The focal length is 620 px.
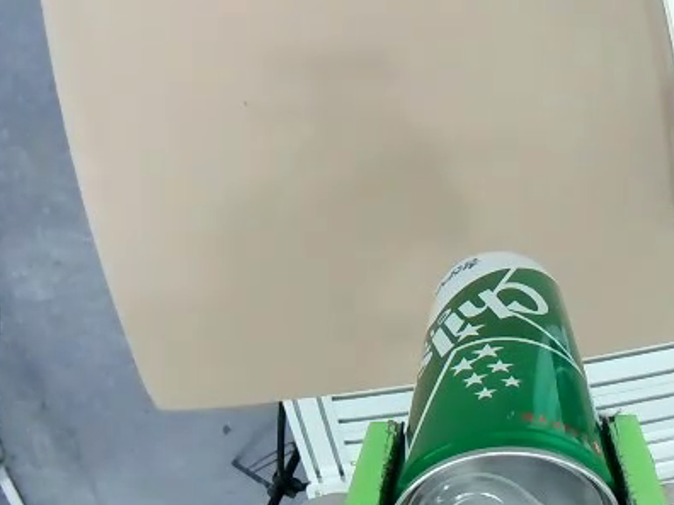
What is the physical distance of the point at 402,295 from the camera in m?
0.478

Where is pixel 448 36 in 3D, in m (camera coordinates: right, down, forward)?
(0.077, -0.155, 0.416)

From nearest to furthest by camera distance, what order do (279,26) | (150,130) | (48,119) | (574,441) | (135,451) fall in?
(574,441), (279,26), (150,130), (48,119), (135,451)

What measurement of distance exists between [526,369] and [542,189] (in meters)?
0.327

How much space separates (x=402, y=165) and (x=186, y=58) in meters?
0.191

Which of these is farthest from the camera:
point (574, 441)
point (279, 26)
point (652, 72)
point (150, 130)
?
point (150, 130)

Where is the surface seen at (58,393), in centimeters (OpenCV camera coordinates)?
(-86.0, 42.2, 172.8)

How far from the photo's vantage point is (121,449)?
1735 millimetres

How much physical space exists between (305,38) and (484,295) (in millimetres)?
322

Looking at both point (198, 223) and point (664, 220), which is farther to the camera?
point (198, 223)

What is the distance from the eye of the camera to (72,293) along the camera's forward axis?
1.609 meters

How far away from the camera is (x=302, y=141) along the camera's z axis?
1.513 feet

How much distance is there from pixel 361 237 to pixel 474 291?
29.3cm

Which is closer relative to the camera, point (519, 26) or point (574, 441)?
point (574, 441)

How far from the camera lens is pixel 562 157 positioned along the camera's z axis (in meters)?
0.422

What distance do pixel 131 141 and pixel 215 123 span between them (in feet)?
0.261

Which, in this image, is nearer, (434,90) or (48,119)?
(434,90)

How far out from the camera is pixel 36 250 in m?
1.599

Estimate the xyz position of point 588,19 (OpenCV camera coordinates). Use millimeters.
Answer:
(174, -167, 390)

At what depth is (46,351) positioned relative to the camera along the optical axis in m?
1.692

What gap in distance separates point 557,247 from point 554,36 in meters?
0.157

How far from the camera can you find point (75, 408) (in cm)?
172.9

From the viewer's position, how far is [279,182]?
18.66 inches
